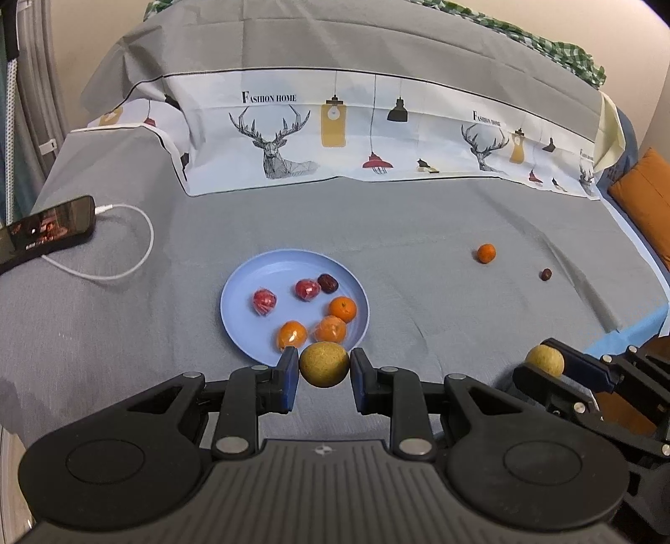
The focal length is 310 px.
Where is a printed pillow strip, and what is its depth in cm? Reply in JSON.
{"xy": [377, 138], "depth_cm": 72.8}
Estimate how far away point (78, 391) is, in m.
0.19
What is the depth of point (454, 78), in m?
0.65
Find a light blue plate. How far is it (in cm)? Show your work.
Pixel: (247, 301)
Edge pixels: (221, 317), (364, 290)
Size in the image = sqrt((364 - 221)^2 + (317 - 290)^2) = 146 px
Physical size ≈ 20.0 cm
Depth = focal length * physical size / size in the image = 310 * 20.0 / 146 = 42.5 cm
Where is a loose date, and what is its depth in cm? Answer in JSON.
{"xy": [545, 274], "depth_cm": 53.3}
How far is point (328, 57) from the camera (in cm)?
58.2
